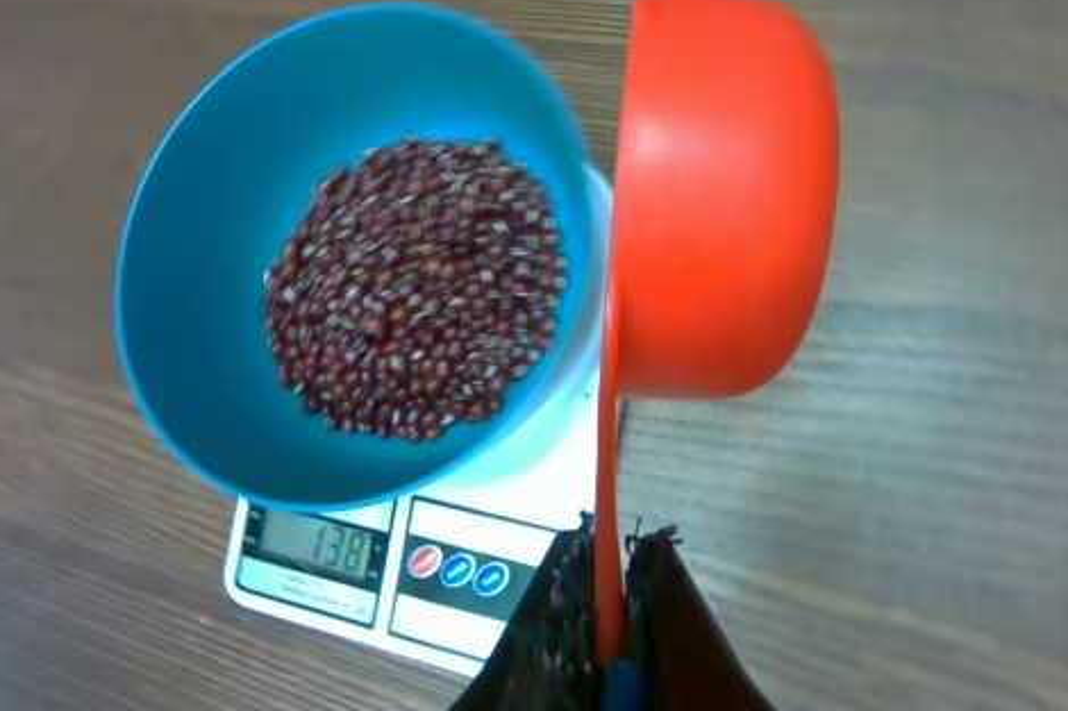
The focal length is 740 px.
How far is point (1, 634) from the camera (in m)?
0.340
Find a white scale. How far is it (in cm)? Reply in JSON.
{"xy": [401, 575], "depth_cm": 28.9}
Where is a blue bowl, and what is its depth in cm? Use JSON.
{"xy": [380, 71], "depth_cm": 27.2}
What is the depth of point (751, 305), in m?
0.096
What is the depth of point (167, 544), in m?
0.333
